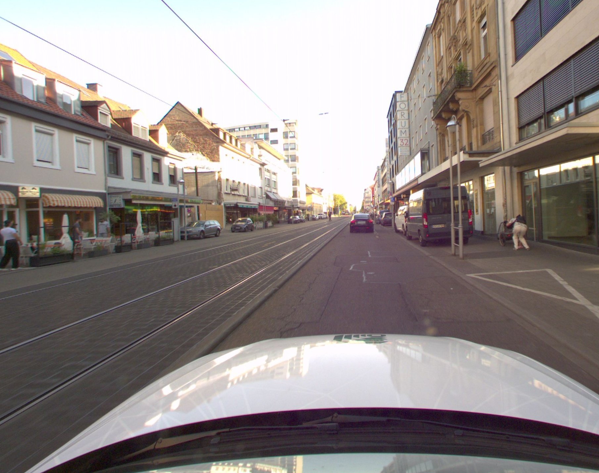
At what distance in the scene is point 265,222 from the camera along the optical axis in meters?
45.5

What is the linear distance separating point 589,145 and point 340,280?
7937 millimetres

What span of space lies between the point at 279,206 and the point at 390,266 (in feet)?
184

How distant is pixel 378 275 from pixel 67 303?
6.03 m

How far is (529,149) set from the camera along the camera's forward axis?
28.2 ft

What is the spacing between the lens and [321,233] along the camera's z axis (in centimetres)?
2334

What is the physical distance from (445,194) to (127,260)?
12886 mm

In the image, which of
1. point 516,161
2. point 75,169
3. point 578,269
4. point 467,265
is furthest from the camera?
point 75,169

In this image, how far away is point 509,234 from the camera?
417 inches

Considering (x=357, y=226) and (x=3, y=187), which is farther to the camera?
(x=357, y=226)

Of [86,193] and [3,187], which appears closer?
[3,187]

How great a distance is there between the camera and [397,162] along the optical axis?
49.3 metres

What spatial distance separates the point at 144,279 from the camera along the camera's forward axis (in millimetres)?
8659

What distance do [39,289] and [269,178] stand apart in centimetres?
5493

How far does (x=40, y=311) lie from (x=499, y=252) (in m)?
11.1

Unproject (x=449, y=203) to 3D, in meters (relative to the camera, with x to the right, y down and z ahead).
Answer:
(6.08, -1.28, 12.03)

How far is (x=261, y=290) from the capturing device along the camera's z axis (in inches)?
253

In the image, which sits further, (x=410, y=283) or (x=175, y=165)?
(x=175, y=165)

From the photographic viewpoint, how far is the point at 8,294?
318 inches

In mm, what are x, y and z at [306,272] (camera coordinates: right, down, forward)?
(246, 894, 8478)

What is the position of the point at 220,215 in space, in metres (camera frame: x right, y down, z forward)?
(-8.89, -2.53, 40.14)

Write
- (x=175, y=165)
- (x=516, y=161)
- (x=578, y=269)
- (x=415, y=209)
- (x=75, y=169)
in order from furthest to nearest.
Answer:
(x=175, y=165) → (x=75, y=169) → (x=415, y=209) → (x=516, y=161) → (x=578, y=269)

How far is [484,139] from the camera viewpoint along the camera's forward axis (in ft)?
49.6
